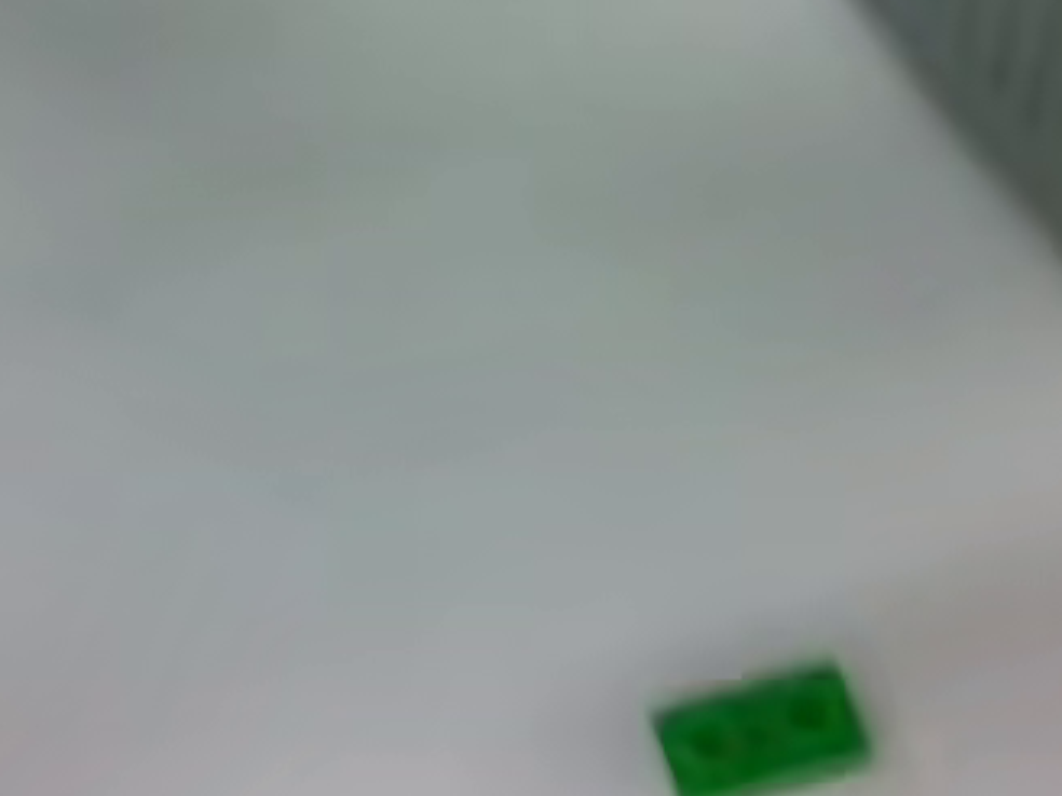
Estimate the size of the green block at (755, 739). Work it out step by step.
Real size ≈ 3.4 cm
Edge pixels: (669, 765), (859, 710)
Apparent size = √((859 − 669)² + (765 − 710)²) = 198 px
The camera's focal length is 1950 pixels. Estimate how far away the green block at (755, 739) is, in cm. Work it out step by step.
Depth = focal length × real size ÷ apparent size = 1950 × 3.4 ÷ 198 = 33.5 cm
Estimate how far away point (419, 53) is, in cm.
45.8
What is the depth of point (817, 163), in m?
0.415
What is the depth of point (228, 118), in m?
0.457
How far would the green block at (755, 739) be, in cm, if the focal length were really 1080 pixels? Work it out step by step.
Depth = focal length × real size ÷ apparent size = 1080 × 3.4 ÷ 198 = 18.5 cm
